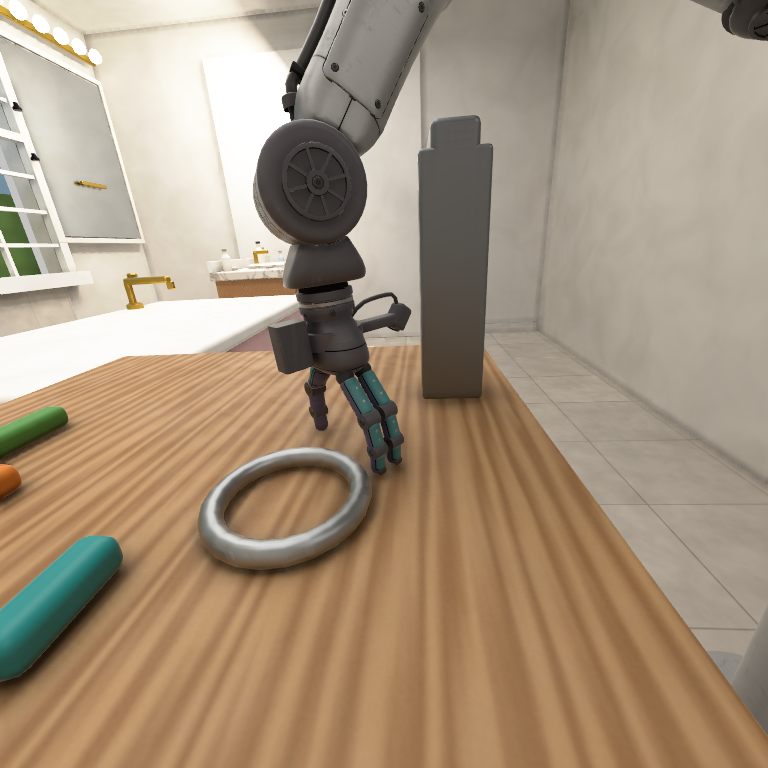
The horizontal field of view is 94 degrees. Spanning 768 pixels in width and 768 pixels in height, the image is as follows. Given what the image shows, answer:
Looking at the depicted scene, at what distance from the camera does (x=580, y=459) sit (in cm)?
157.5

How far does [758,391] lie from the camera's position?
1.381m

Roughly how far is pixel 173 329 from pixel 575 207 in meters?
3.021

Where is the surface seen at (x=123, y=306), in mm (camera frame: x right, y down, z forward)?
(-2557, -761, 3483)

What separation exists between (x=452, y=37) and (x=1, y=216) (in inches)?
149.17

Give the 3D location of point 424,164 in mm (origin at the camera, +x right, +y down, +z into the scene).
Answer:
(33, -177, 286)

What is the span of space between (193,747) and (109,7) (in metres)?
4.628

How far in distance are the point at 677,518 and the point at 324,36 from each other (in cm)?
160.5

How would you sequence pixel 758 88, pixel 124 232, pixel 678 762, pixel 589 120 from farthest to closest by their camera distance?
pixel 124 232 → pixel 589 120 → pixel 758 88 → pixel 678 762

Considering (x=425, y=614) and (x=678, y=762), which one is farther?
(x=425, y=614)

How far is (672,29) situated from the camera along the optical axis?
1.769 metres

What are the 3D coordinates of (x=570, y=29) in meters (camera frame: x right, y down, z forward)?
(1.496, -2.844, 2.846)

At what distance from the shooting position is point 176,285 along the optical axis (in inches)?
152.94

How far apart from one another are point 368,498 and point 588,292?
301.3 centimetres

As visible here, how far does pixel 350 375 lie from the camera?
0.773 ft

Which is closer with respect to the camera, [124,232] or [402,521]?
[402,521]

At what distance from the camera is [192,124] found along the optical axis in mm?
3323

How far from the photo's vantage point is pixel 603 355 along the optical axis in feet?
8.181

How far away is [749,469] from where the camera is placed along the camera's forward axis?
1428mm

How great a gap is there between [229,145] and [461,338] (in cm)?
400.3

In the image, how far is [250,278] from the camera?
102.77 inches

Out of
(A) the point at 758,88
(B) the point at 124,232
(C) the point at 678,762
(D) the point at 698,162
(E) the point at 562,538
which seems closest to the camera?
(C) the point at 678,762

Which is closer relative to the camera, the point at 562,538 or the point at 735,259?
the point at 562,538
